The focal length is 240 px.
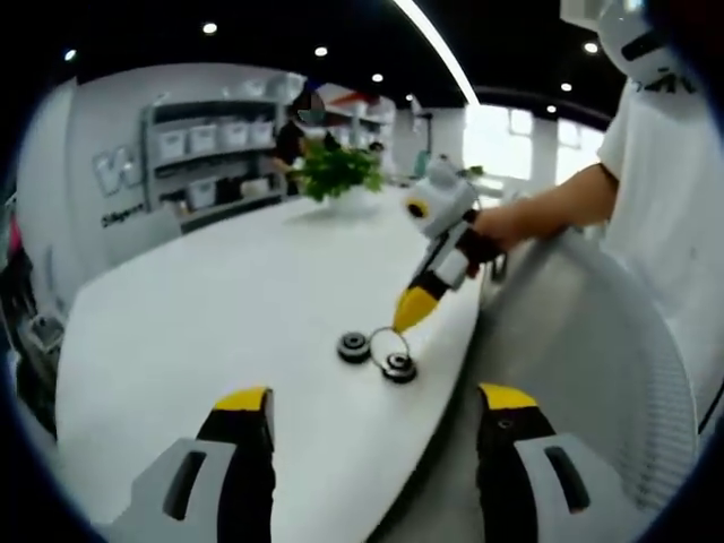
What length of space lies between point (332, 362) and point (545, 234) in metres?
0.331

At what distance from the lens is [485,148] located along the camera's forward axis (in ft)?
12.642

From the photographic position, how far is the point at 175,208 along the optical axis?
155.9 cm

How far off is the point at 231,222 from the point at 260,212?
0.198 meters

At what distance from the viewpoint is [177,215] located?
1.583 m

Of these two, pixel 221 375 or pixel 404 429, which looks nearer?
pixel 404 429

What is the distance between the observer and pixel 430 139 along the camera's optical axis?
196.3 cm

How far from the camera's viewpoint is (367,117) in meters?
3.135

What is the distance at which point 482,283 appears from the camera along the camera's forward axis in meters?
0.455

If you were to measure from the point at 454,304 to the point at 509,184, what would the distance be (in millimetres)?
4753

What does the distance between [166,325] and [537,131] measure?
549.4cm

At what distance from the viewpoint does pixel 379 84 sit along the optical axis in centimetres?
360.1

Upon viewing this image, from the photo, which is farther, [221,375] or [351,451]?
[221,375]

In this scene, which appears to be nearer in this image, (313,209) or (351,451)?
(351,451)

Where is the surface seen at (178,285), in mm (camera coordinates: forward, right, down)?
(461, -473, 19)

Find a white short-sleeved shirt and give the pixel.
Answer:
(662, 171)

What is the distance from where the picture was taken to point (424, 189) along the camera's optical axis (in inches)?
9.28

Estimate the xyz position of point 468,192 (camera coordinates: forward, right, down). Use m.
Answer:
(0.235, 0.109, -0.093)
